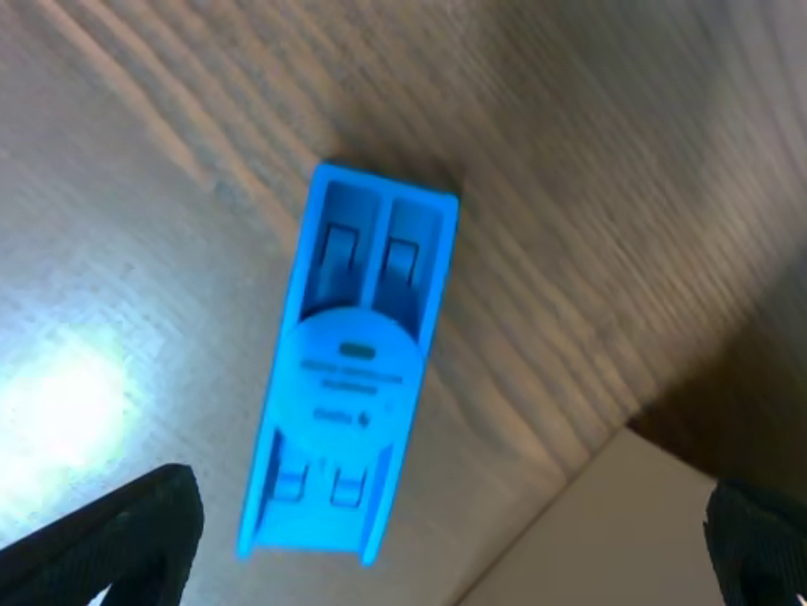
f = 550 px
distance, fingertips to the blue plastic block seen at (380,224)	0.12 metres
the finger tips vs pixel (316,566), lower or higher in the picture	higher
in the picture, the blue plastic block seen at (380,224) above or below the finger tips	above
